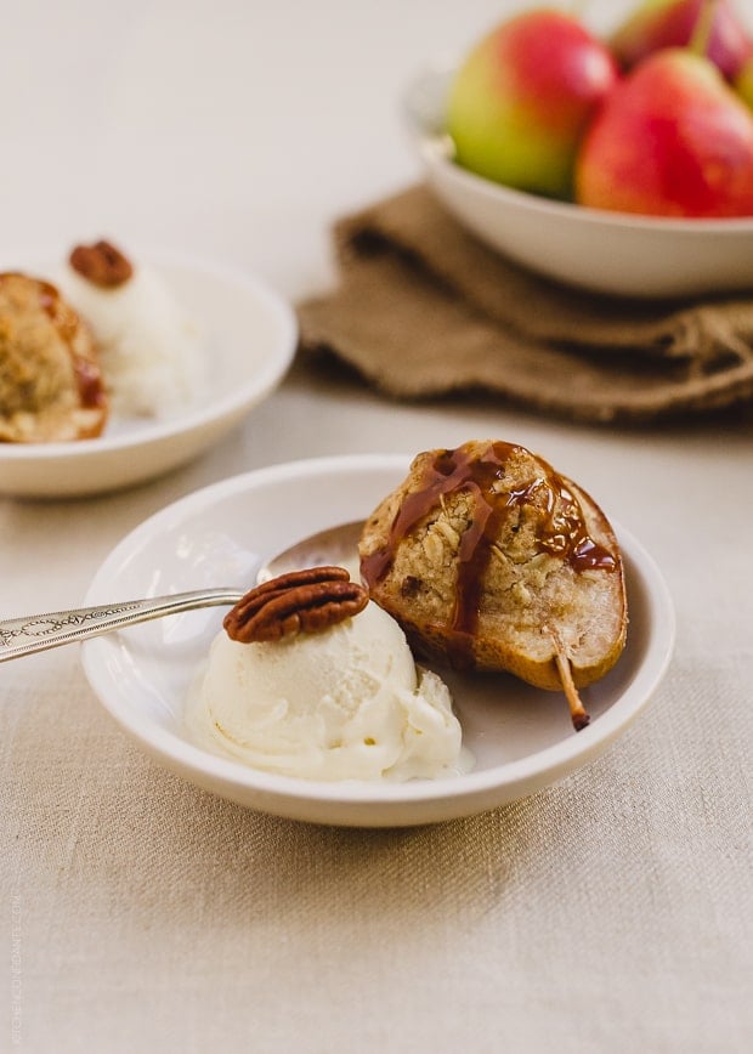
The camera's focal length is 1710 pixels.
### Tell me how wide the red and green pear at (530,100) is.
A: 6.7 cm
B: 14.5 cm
A: 6.7 cm

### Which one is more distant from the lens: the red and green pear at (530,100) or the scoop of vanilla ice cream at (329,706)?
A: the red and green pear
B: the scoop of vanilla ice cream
A: the red and green pear

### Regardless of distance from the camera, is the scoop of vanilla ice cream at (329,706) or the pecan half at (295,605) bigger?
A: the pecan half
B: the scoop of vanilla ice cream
B: the scoop of vanilla ice cream

